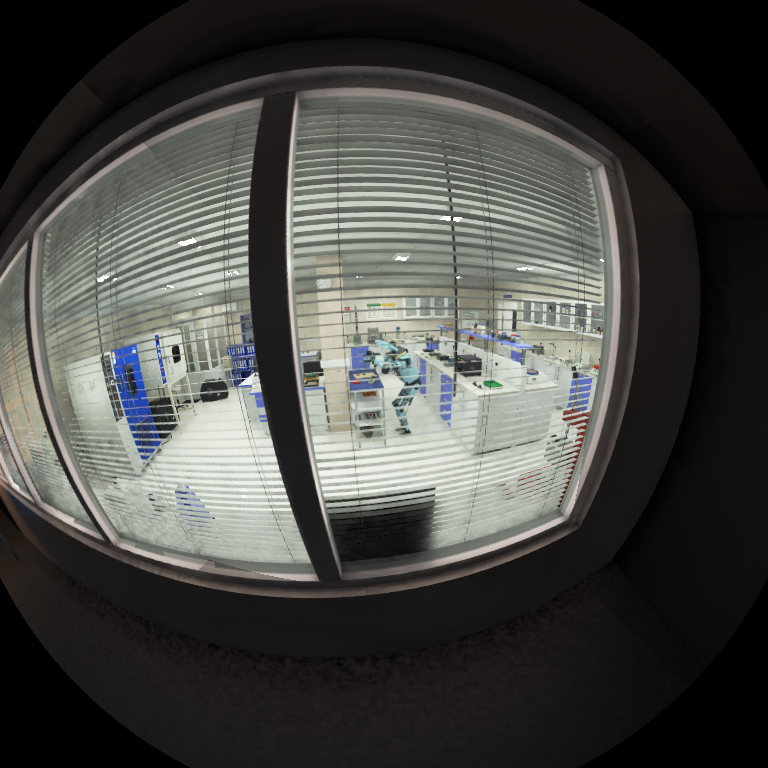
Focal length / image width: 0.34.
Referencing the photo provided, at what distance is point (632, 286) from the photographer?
0.54 meters

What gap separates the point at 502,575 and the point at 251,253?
1.34 m

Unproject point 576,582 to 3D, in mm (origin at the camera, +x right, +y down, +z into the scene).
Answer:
(1451, 1496, 1149)

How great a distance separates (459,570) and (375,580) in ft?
1.03

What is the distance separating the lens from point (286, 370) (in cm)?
48.3

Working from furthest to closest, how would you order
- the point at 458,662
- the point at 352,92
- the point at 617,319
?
the point at 458,662
the point at 617,319
the point at 352,92

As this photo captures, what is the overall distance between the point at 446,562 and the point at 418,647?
1030 mm

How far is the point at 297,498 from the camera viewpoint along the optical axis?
1.876ft

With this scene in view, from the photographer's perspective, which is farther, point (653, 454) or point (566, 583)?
point (566, 583)

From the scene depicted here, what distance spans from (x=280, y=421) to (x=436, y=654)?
5.690 feet

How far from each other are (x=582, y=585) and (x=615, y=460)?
1.46 metres

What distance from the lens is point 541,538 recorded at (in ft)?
2.69

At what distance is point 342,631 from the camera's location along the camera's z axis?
78.7 cm

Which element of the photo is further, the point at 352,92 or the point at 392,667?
the point at 392,667

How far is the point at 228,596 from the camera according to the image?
2.074 ft

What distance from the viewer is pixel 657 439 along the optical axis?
0.78 m

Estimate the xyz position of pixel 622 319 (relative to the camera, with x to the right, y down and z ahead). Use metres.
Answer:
(0.785, -0.212, 0.577)

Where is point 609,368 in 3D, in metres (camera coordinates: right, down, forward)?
(0.770, -0.053, 0.648)

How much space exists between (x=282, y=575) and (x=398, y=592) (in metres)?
0.41

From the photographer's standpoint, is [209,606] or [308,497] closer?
[308,497]

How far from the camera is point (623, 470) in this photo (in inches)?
29.82

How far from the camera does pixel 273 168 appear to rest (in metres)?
0.36

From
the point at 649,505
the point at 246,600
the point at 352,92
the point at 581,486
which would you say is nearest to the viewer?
the point at 352,92
